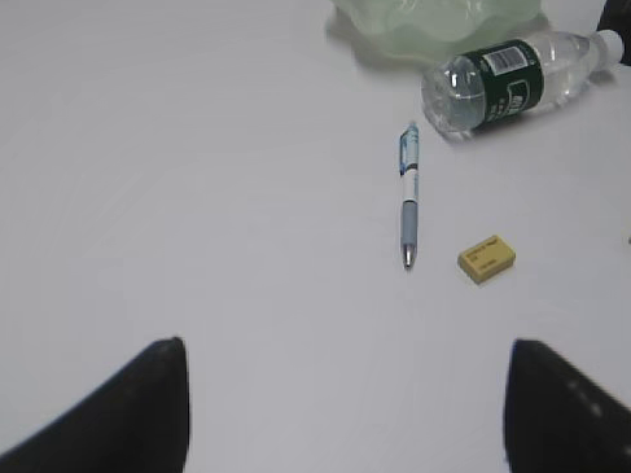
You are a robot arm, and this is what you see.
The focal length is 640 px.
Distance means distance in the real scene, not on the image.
The estimated distance from pixel (288, 272) to pixel (167, 109) is 20.7 centimeters.
Between pixel (104, 62) and pixel (481, 117), the one lying at greater depth is pixel (104, 62).
Between pixel (401, 68) and pixel (544, 283), the nearer to the camera turns out to be pixel (544, 283).
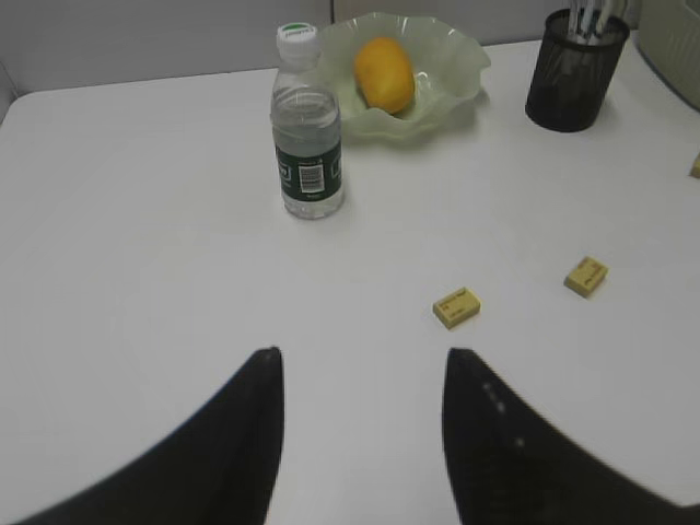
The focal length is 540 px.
The estimated distance from pixel (79, 358) to pixel (88, 50) is 39.5 centimeters.
Between pixel (95, 339) and pixel (598, 89), the one lying at greater depth is pixel (598, 89).
Between pixel (640, 389) and pixel (282, 286), the nearer to the camera turns out to be pixel (640, 389).
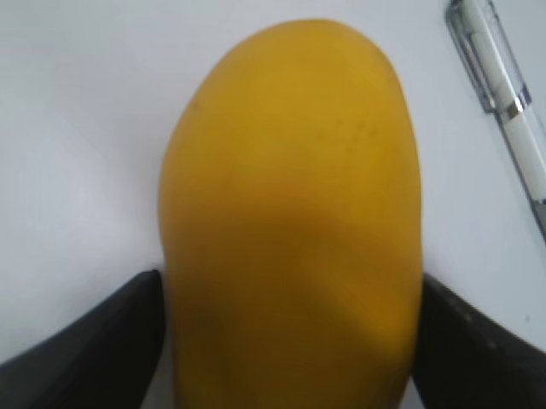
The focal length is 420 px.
The estimated distance from pixel (456, 329) to pixel (317, 383) is 3.1 centimeters.
Between pixel (317, 383) and pixel (12, 201), the one lying at greater depth is pixel (12, 201).
Between pixel (165, 95) and pixel (456, 329), the nearer to the camera turns out to be pixel (456, 329).
